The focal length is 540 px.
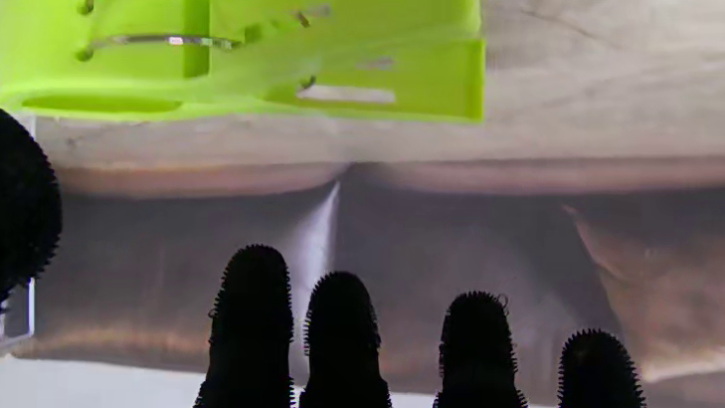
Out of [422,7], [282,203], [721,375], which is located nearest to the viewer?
[422,7]

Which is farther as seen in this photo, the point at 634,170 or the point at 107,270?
the point at 107,270

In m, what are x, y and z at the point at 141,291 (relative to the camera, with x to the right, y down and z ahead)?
(-0.233, 0.093, 0.576)

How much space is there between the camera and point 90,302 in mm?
591

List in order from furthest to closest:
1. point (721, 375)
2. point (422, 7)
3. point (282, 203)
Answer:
point (282, 203), point (721, 375), point (422, 7)

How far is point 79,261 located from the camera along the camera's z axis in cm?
60.7

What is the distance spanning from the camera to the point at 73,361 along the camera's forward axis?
0.584m

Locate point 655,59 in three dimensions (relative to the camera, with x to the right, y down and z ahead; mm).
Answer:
(107, -53, 198)

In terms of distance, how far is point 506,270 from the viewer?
1.572ft

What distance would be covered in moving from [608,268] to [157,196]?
0.456m

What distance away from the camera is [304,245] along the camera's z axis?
1.759 feet

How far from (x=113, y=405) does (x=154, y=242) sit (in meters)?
0.174

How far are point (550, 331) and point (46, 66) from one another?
0.426m

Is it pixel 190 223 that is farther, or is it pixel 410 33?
pixel 190 223

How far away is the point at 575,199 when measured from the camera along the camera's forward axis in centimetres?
47.4

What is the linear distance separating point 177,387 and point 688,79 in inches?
20.21

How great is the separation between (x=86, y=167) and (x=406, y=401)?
0.437 meters

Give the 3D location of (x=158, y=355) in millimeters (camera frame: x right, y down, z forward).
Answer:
(-209, 156, 557)

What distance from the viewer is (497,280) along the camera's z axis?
18.89 inches

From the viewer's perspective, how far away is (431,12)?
0.317 feet

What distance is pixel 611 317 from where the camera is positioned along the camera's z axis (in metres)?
0.449

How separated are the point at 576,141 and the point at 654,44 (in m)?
0.221

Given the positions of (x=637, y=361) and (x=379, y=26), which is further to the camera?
(x=637, y=361)
